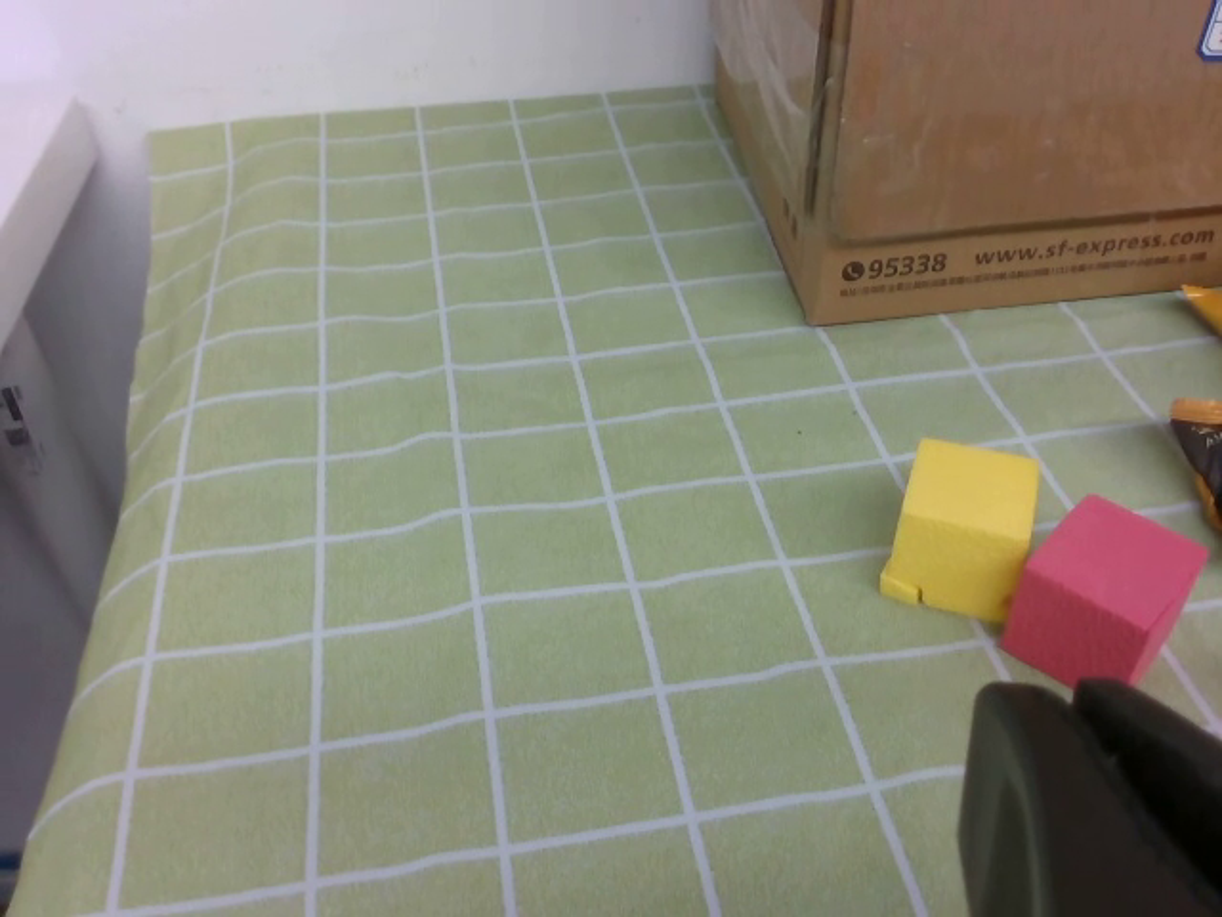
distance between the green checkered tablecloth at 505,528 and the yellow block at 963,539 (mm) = 150
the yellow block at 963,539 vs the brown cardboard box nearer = yellow block
